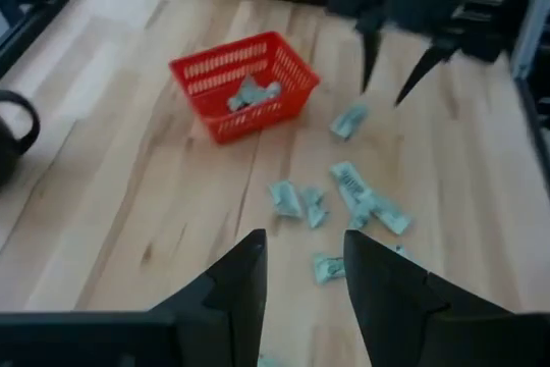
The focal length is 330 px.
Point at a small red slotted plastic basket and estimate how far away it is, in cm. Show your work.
Location: (209, 72)
Edges: (191, 104), (304, 62)
Apparent size = sqrt((304 - 191)^2 + (104 - 62)^2) = 121 px
Actual size ≈ 15.5 cm
Distance = focal length * actual size / apparent size = 330 * 15.5 / 121 = 42.3 cm
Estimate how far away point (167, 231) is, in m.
0.343
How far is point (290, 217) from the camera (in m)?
0.360
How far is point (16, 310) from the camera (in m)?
0.296
